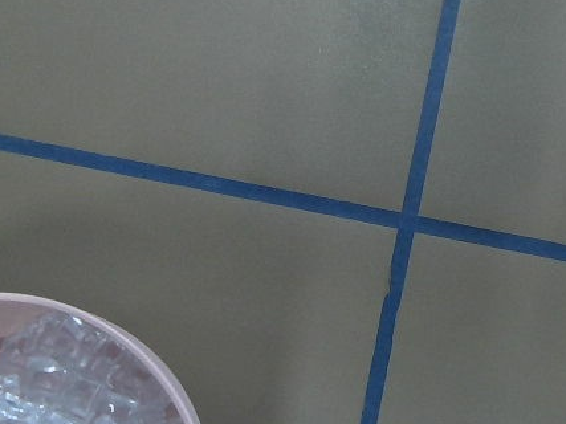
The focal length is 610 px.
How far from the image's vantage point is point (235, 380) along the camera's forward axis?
368 mm

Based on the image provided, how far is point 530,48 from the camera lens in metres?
0.370

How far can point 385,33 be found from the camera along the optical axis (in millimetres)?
379

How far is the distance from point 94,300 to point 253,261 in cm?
10.0

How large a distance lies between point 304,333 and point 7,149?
8.61 inches

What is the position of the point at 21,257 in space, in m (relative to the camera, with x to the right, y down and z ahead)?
(-0.161, 0.028, 0.387)

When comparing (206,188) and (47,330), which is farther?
(206,188)

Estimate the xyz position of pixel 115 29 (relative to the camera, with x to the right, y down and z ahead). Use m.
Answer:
(-0.105, -0.115, 0.394)

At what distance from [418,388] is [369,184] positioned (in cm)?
12.5

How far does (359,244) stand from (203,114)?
12.6cm

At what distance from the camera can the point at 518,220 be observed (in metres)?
0.362

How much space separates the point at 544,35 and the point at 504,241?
0.129m

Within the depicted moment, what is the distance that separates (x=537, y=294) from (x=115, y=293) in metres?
0.254

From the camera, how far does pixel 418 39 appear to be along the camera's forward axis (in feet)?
1.236

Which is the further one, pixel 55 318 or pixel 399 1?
pixel 399 1

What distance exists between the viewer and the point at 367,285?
366mm

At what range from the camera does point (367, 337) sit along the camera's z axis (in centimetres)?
36.4

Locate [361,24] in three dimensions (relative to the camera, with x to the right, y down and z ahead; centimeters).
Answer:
(4.9, -11.6, 38.1)

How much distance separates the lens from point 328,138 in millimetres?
376

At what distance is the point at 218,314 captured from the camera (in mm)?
372

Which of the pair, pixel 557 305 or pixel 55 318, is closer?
pixel 55 318

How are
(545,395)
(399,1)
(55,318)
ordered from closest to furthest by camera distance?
1. (55,318)
2. (545,395)
3. (399,1)

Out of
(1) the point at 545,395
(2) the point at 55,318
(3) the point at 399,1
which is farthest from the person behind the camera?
(3) the point at 399,1
